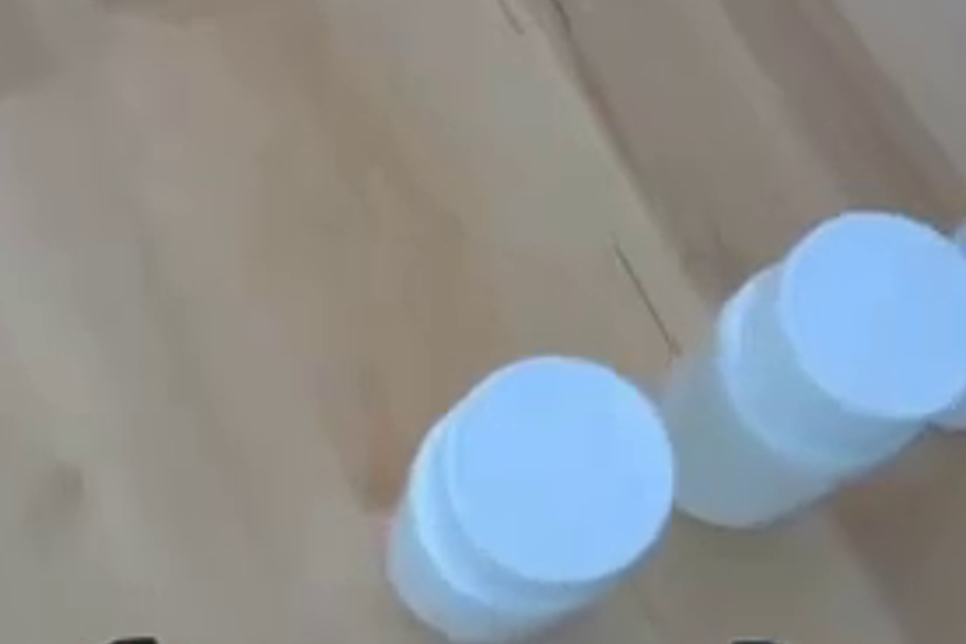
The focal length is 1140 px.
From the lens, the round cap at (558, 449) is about 176 mm away.
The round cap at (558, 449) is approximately 35 mm in width.
